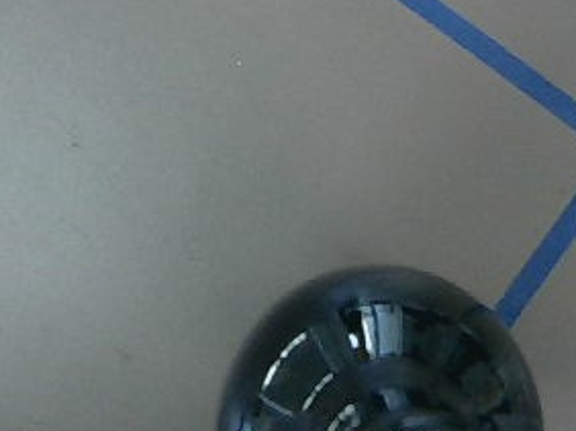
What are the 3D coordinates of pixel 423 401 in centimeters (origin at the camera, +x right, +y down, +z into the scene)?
(2.4, 3.3, 17.1)

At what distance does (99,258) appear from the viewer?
0.372m

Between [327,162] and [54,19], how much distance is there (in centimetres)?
12.2

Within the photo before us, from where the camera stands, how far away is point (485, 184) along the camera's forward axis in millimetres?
369

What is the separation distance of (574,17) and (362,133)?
0.097 metres

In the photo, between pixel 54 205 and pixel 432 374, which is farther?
pixel 54 205

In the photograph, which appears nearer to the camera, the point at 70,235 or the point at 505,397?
the point at 505,397

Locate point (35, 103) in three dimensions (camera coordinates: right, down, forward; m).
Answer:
(-0.099, -0.044, 0.372)

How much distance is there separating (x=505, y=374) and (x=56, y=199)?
0.221m

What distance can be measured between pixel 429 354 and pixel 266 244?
180 millimetres

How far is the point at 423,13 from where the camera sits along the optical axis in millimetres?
369

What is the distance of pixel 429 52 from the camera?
1.211 feet

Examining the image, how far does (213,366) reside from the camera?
1.220 feet

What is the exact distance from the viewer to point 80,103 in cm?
37.2

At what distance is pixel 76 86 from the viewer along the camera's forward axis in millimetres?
372

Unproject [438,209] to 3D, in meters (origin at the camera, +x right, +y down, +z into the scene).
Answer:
(0.059, -0.002, 0.369)

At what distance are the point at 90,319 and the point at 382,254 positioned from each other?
0.378ft

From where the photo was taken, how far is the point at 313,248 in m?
0.371

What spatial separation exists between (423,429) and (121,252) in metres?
0.243

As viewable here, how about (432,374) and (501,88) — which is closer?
(432,374)

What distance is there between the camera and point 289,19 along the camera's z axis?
0.370 m
